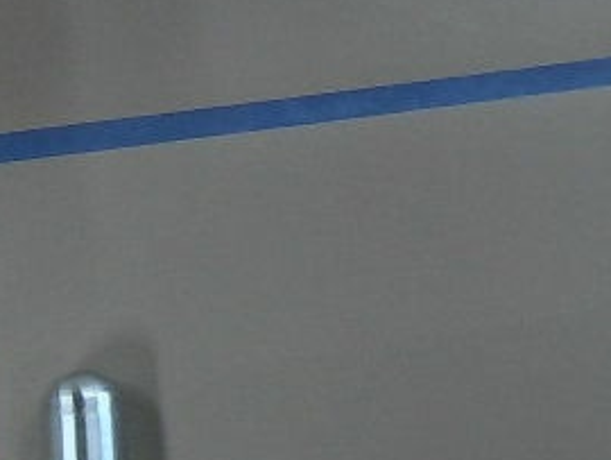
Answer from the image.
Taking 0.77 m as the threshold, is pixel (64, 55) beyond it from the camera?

no

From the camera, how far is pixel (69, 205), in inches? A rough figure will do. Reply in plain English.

The depth of pixel (69, 205) is 14 in.

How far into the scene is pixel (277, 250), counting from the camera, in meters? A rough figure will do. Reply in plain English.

In this image, the depth of pixel (277, 250) is roughly 0.35 m.

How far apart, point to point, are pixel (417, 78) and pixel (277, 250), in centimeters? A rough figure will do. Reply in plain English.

A string stretched from pixel (417, 78) to pixel (277, 250) would measure 8 cm.

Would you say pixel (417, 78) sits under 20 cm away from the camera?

no

